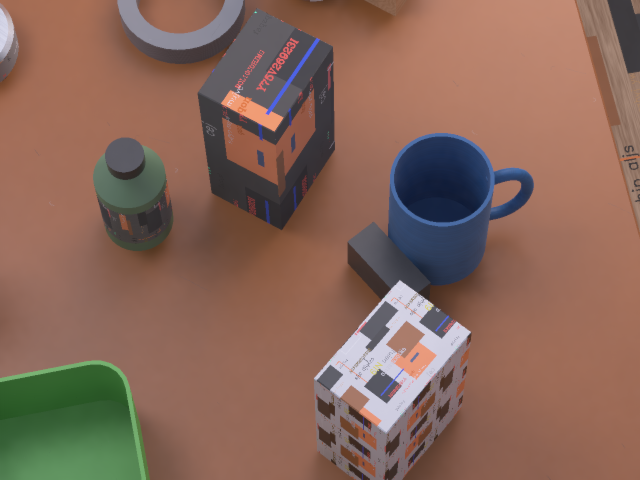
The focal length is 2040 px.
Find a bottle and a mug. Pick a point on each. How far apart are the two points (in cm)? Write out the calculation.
Bottle: at (133, 195), depth ≈ 156.9 cm
Mug: at (447, 195), depth ≈ 165.2 cm
Gap in the image plane ≈ 24.7 cm
Depth gap = 165.2 − 156.9 = 8.3 cm
Straight-line distance = √(gap in the image plane² + depth gap²) = √(24.7² + 8.3²) = 26.1 cm
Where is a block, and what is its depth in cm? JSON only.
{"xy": [383, 263], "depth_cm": 159.4}
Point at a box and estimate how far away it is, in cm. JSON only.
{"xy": [391, 387], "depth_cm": 142.7}
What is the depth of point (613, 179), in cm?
166.7
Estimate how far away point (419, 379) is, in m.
1.429
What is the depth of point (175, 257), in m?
1.644
